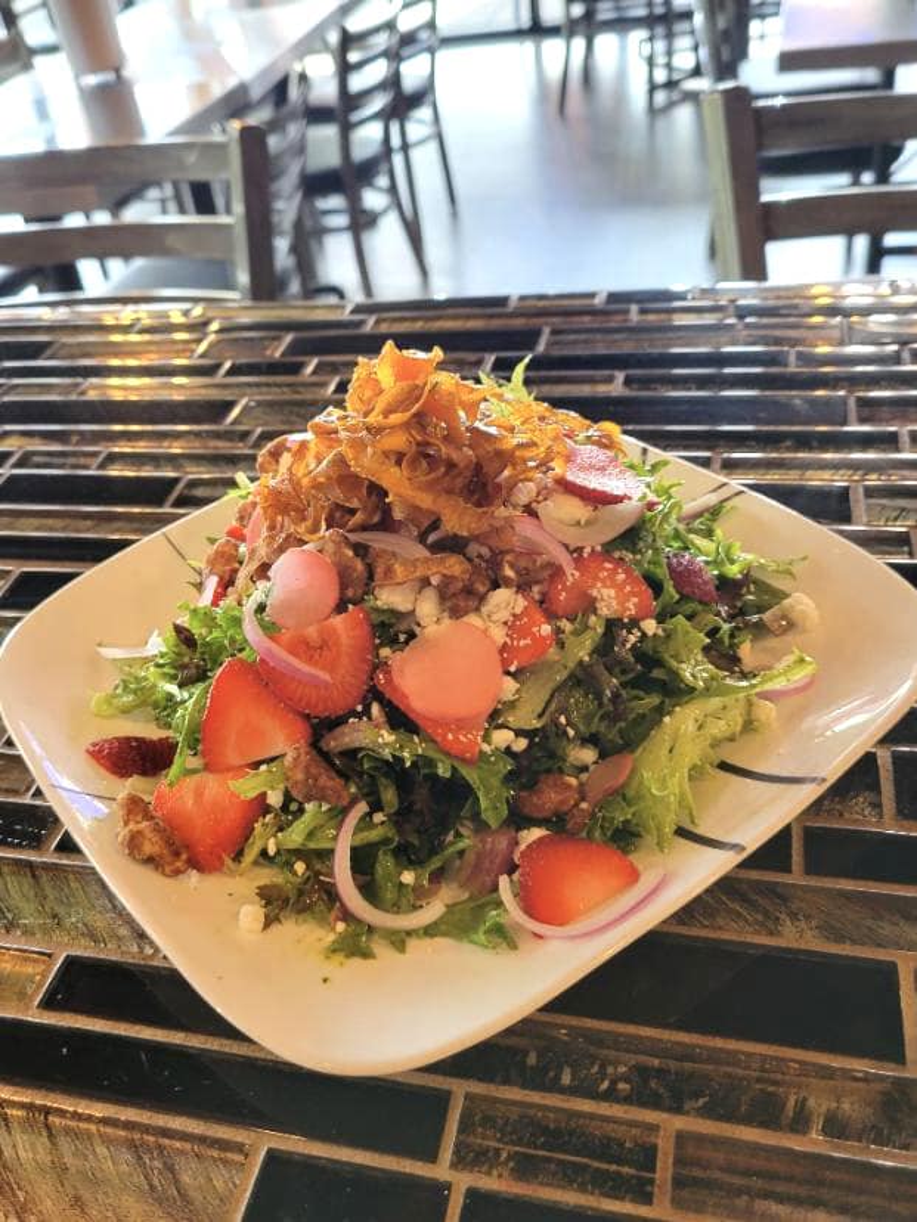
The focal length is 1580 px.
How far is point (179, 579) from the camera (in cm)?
56.8
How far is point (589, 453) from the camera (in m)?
0.506
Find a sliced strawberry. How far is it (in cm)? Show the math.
Pixel: (570, 877)
Edges: (519, 886), (635, 867)
Size in pixels = √((635 - 519)² + (886 - 867)²) = 118 px
True size ≈ 3.2 cm
Depth = focal length · true size / size in pixels = 1580 · 3.2 / 118 = 42.8 cm
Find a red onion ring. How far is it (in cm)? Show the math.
Pixel: (591, 918)
Edges: (513, 918), (657, 893)
Size in pixels = √((657 - 513)² + (918 - 893)²) = 146 px
True size ≈ 3.9 cm
Depth = focal length · true size / size in pixels = 1580 · 3.9 / 146 = 42.2 cm
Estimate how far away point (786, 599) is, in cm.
50.7
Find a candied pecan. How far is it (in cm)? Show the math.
Pixel: (148, 837)
Edges: (118, 799), (180, 872)
Size in pixels = √((180 - 118)² + (872 - 799)²) = 96 px
True size ≈ 2.7 cm
Depth = focal length · true size / size in pixels = 1580 · 2.7 / 96 = 44.4 cm
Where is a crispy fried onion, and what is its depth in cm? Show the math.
Pixel: (417, 450)
Edges: (260, 483), (615, 427)
Size in pixels = √((615 - 260)² + (483 - 427)²) = 359 px
True size ≈ 10.7 cm
Depth = focal length · true size / size in pixels = 1580 · 10.7 / 359 = 47.1 cm
